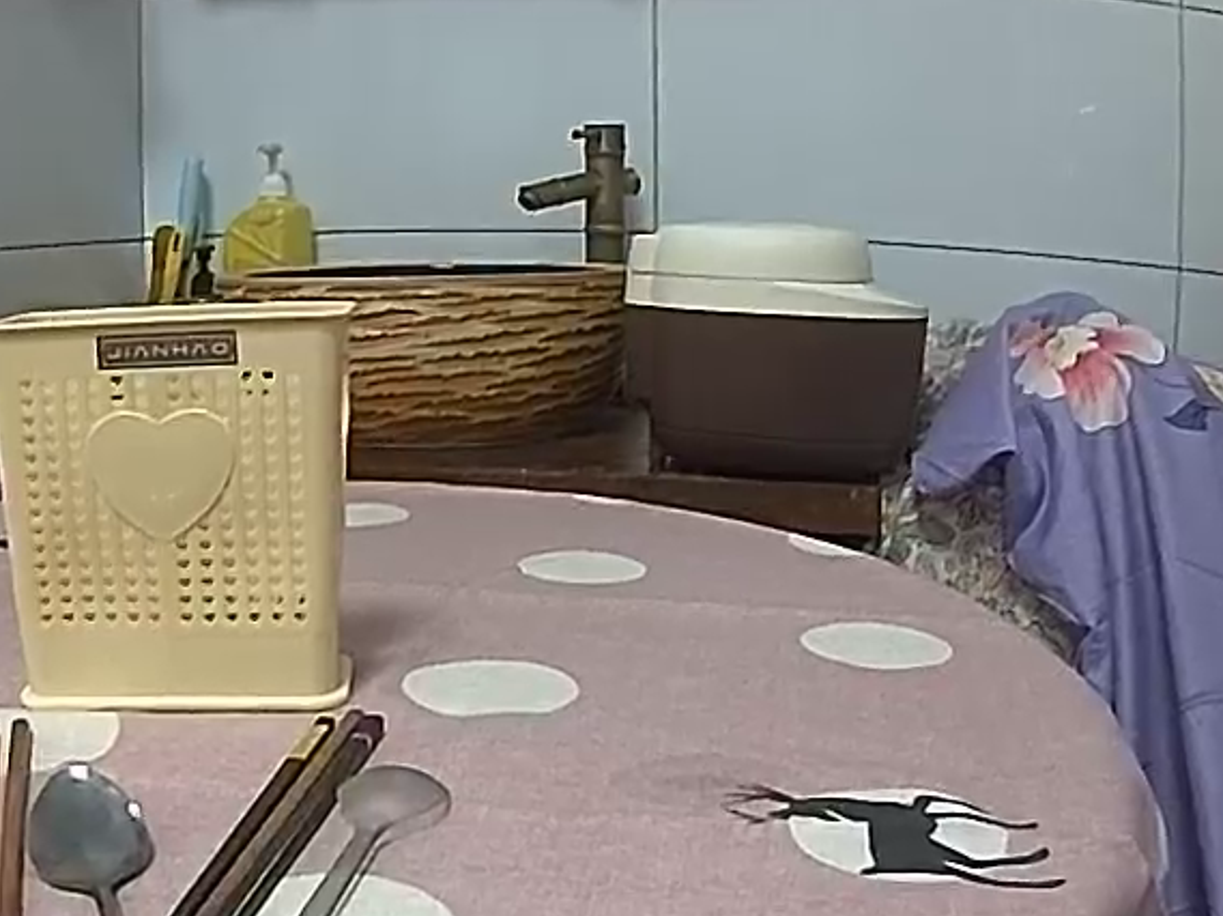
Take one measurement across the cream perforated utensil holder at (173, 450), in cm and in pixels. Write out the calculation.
Real span ≈ 13.1 cm
Edges: (5, 507), (342, 507)
Apparent span = 342 - 5 = 337 px
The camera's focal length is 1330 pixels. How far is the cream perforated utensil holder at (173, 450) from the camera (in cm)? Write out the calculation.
Depth = focal length × real span / apparent span = 1330 × 13.1 / 337 = 51.7 cm
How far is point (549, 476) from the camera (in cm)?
99.0
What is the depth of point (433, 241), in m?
1.421
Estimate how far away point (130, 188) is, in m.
1.439
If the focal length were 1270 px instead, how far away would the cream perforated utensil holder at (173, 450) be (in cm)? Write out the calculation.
Depth = focal length × real span / apparent span = 1270 × 13.1 / 337 = 49.4 cm
